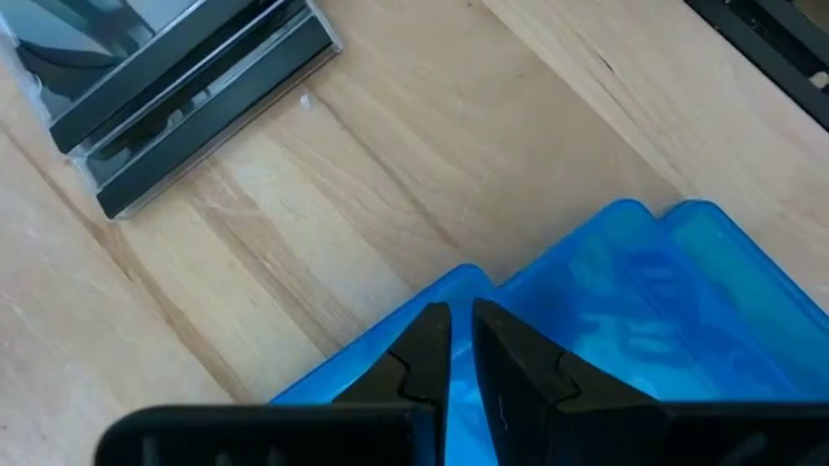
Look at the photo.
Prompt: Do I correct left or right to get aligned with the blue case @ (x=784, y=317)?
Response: Right

